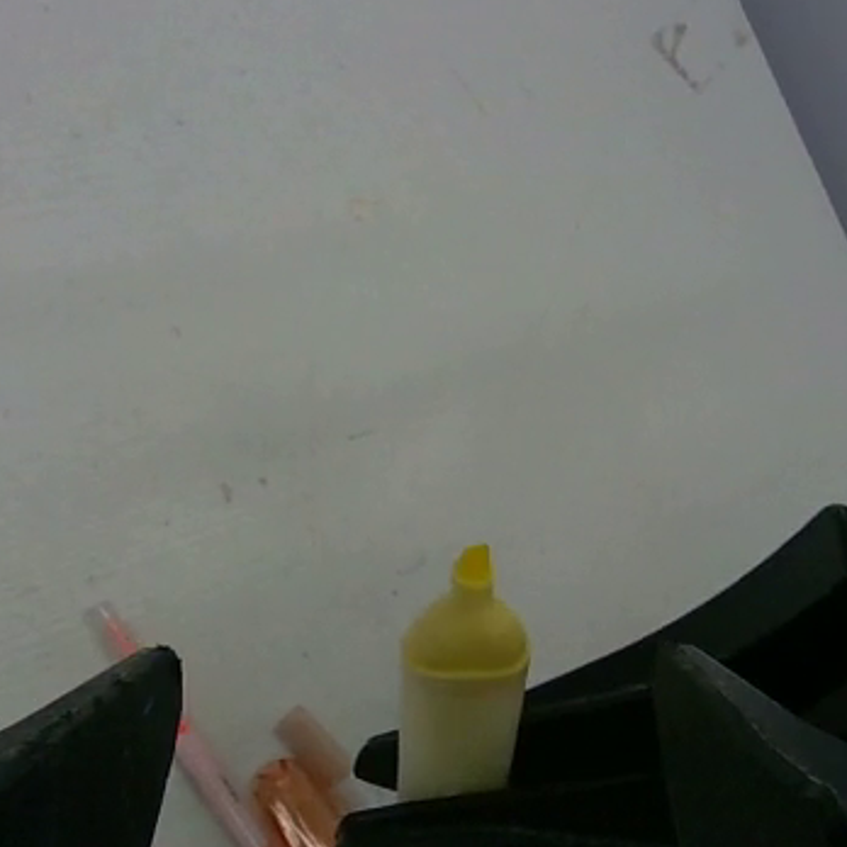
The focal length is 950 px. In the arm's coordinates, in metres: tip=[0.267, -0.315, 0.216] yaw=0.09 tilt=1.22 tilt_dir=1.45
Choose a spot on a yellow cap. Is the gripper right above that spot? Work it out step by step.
Yellow cap: at (470, 638)
Going straight down, the gripper lands at: (148, 753)
Offset right in the image ≈ 0.015 m
Offset up in the image ≈ 0.009 m
Image right, in the arm's axes = (cos(yaw), sin(yaw)) = (cos(0.09), sin(0.09)) = (0.996, 0.090)
Image up, in the arm's axes = (-sin(yaw), cos(yaw)) = (-0.090, 0.996)
Move = offset right × image right + offset up × image up = 0.015 × (0.996, 0.090) + 0.009 × (-0.090, 0.996) = (0.014, 0.010) m
Goal = tip + move = (0.267, -0.315) + (0.014, 0.010) = (0.281, -0.305) m
Distance to move = √(0.014² + 0.010²) = 0.017 m
Lined up (within 0.02 m)? 0.017 < 0.02, so yes
